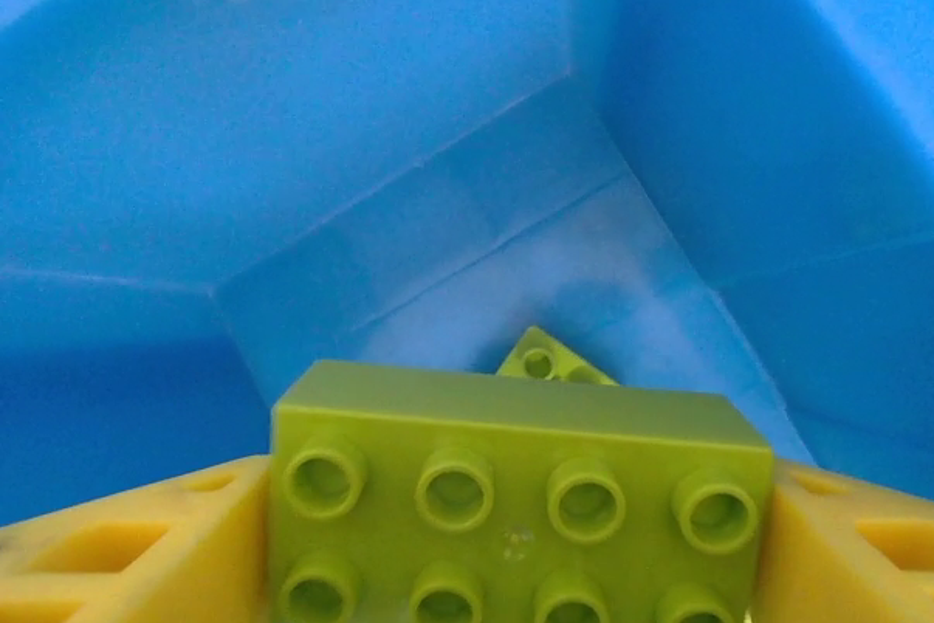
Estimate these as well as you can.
Prompt: Between the blue bin near x=312, y=121 and the image centre, which has the smaller pixel x-coordinate, the centre or the object?
[a] the object
[b] the centre
Response: [a] the object

Prompt: With sorted(objs, key=lambda o: o.x), would the blue bin near x=312, y=121 appear after or before a detection at the image's centre column?
[a] before
[b] after
Response: [a] before

